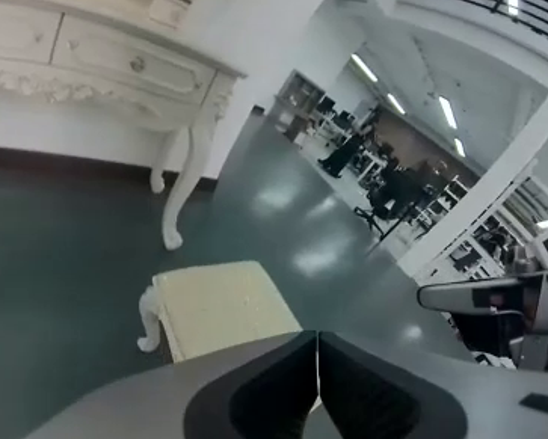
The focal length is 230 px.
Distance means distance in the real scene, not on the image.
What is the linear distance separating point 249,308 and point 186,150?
3.114 feet

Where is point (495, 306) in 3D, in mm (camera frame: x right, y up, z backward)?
(208, -85, -147)

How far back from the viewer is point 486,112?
2535mm

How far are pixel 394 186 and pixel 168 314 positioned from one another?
2792mm

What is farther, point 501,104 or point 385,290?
point 501,104

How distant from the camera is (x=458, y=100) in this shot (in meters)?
2.997

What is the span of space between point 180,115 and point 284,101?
3615 mm

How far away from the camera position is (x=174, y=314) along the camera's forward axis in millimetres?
381

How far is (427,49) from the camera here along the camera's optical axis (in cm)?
238.9

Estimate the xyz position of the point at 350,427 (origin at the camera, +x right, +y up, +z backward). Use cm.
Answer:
(2.9, -8.9, -7.2)

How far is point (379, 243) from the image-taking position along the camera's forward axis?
7.543ft

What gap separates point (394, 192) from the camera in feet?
8.364

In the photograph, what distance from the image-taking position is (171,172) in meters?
1.196

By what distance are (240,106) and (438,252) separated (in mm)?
1963

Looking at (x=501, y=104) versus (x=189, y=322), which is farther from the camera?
(x=501, y=104)

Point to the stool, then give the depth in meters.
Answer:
(221, 303), 0.442 meters

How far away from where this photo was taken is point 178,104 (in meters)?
0.575

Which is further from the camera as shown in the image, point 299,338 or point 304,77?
point 304,77

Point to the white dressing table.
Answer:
(62, 47)
